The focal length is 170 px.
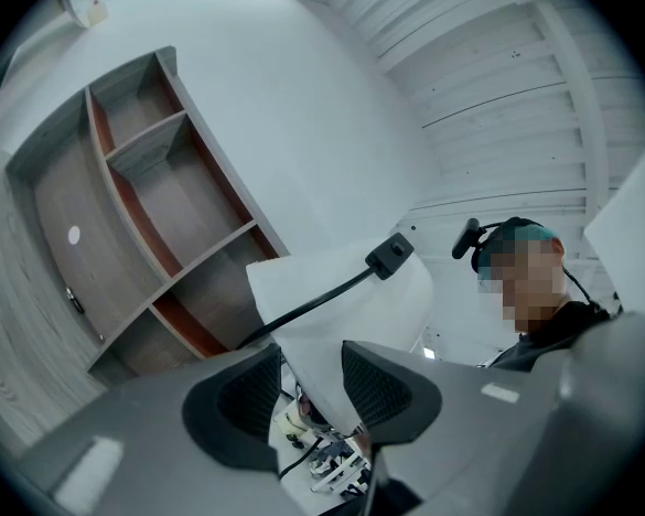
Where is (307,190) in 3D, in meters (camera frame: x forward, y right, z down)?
(0.535, -0.050, -0.228)

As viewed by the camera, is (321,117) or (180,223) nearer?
(180,223)

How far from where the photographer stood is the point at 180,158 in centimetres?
33.3

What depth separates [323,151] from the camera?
56.7 centimetres

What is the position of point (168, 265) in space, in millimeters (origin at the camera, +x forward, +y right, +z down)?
(278, -332, 12)

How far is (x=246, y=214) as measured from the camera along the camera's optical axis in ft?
1.152

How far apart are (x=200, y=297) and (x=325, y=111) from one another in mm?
814

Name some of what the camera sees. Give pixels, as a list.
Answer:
- inline switch (390, 256)
- black cord (315, 300)

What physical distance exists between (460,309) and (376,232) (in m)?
2.324

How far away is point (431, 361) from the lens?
69mm

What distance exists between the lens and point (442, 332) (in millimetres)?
2517

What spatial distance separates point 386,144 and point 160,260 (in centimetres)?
104.7

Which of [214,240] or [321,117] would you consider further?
[321,117]

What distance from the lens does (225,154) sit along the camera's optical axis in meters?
0.391

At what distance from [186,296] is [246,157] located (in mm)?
429

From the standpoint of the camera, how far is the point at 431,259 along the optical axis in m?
1.954

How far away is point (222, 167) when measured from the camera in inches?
11.54

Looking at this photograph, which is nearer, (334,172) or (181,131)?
(181,131)
